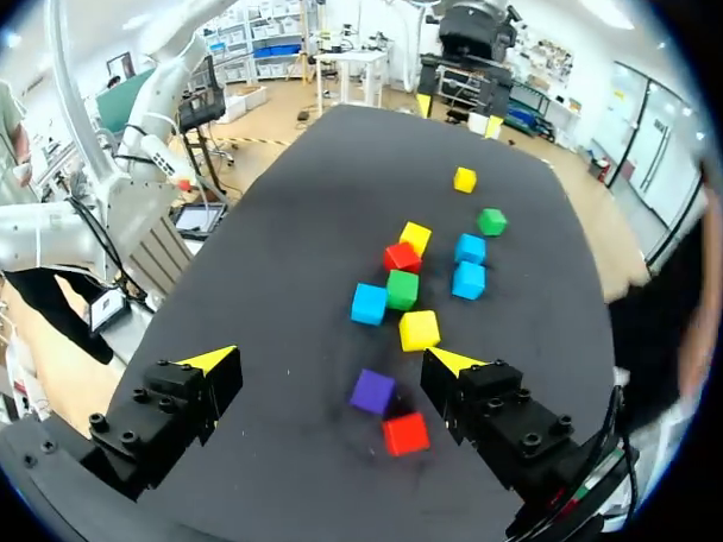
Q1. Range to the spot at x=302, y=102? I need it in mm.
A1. Around 2511 millimetres.

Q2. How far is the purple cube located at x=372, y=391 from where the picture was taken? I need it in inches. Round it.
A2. Approximately 8 inches.

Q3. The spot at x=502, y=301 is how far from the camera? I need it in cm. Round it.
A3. Close to 29 centimetres.

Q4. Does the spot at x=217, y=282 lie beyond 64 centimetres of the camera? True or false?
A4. False.

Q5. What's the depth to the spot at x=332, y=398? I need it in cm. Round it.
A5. 22 centimetres, roughly.

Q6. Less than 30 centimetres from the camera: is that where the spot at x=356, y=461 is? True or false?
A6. True.

